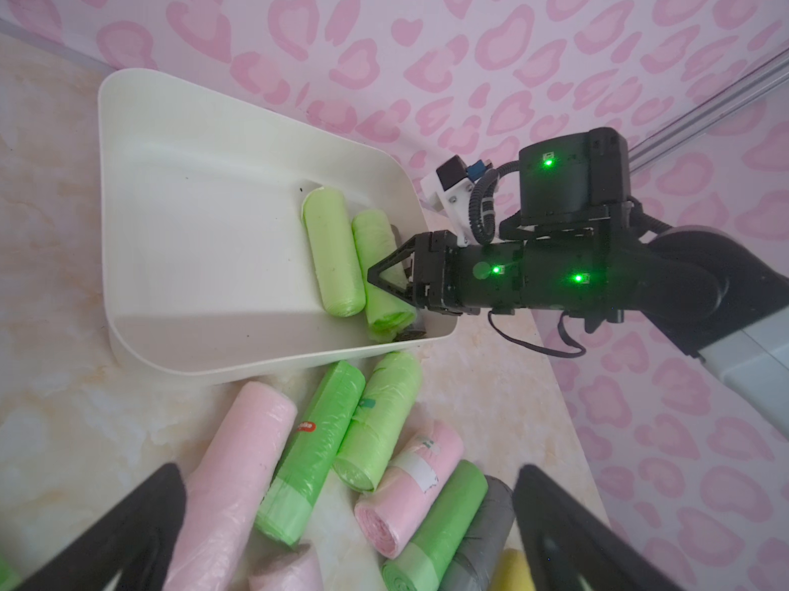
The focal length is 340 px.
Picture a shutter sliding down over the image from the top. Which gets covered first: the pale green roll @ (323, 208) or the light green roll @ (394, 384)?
the pale green roll

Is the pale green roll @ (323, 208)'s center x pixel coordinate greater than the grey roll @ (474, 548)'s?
no

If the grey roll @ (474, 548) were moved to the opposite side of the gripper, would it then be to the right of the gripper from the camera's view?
no

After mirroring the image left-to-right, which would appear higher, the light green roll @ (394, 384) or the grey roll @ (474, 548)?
the light green roll

